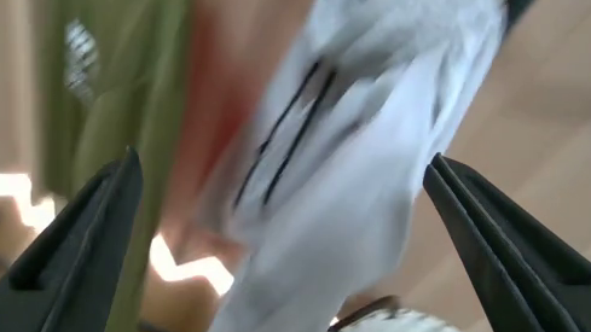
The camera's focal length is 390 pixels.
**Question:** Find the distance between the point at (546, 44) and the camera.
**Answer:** 63.4 cm

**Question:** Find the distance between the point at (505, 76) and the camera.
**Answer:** 67.3 cm

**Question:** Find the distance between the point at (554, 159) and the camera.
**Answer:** 77.6 cm

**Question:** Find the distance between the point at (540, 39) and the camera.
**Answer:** 62.9 cm

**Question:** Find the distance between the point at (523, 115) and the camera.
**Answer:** 71.8 cm

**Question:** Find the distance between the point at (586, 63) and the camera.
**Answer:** 65.0 cm

